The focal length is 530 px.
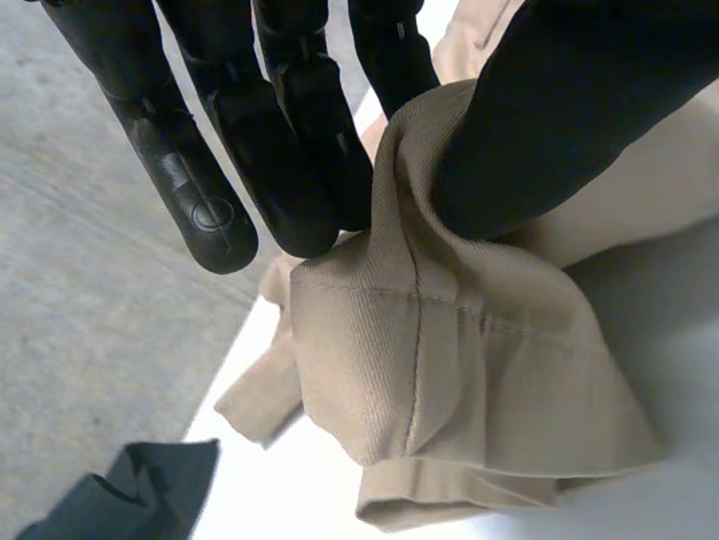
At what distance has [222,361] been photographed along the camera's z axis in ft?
2.255

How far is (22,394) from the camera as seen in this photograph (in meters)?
0.583

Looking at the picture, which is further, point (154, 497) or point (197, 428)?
point (197, 428)

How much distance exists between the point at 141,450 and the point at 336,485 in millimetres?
295

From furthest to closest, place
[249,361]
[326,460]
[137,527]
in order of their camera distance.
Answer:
[249,361], [137,527], [326,460]

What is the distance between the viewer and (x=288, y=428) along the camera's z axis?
40.0cm

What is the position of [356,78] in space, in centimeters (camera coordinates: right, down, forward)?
(-0.4, -30.0, 81.4)

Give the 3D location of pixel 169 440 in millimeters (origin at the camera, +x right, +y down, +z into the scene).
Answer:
(-233, 209, 651)

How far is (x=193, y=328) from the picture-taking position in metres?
0.674

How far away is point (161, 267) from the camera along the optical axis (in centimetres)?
66.2

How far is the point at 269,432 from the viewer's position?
1.357 feet

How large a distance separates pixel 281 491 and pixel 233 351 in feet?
1.088

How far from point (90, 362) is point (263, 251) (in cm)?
25.0

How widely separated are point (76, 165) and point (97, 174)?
2.4 cm

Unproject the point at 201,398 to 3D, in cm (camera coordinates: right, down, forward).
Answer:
(-20.0, 16.3, 67.1)

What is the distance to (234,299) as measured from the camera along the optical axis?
70.2cm

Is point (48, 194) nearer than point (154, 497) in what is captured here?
No

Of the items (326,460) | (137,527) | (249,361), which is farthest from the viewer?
(249,361)

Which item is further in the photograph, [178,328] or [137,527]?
[178,328]

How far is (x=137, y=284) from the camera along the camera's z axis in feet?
2.122

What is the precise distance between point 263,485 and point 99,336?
0.344 m

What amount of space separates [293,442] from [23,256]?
418 millimetres

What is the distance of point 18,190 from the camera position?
59.6cm
